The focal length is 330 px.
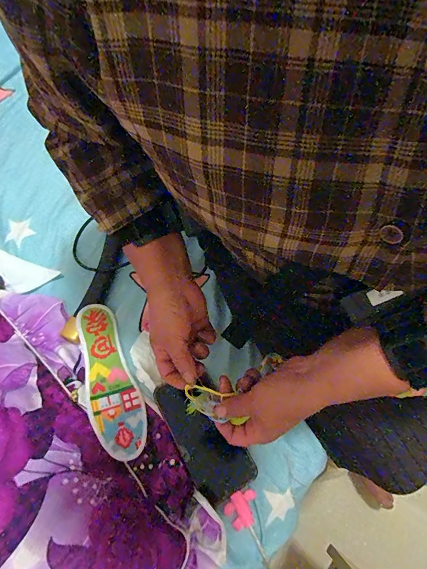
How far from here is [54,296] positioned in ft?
1.694

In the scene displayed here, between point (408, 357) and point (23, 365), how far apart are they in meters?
0.441

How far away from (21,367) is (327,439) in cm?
40.9

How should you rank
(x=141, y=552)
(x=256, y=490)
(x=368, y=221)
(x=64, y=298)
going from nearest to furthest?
(x=368, y=221)
(x=141, y=552)
(x=256, y=490)
(x=64, y=298)

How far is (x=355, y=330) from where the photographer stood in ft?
0.928

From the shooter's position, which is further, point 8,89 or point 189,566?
point 8,89

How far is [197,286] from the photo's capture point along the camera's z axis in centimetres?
35.1

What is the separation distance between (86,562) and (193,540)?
0.119 meters

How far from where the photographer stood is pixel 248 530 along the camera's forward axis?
39.2 centimetres

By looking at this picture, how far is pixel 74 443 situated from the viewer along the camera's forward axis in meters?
0.396

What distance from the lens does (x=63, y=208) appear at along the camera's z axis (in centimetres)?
58.2

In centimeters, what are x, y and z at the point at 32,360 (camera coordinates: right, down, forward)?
(-24.3, 10.2, 44.9)

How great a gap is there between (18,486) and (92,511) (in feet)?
0.259

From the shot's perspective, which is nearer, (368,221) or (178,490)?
(368,221)

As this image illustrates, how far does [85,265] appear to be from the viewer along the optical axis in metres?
0.542

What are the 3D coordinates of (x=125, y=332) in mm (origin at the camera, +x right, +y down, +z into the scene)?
(-129, 71, 493)

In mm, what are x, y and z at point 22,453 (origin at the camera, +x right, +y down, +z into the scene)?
(-207, 184, 363)

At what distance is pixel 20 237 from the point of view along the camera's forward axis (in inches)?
22.11

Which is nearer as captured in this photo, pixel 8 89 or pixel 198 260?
pixel 198 260

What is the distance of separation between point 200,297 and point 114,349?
0.197 m

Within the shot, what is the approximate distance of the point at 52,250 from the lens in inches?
21.79

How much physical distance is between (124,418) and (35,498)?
12.8 cm

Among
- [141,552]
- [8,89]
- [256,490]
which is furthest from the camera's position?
[8,89]
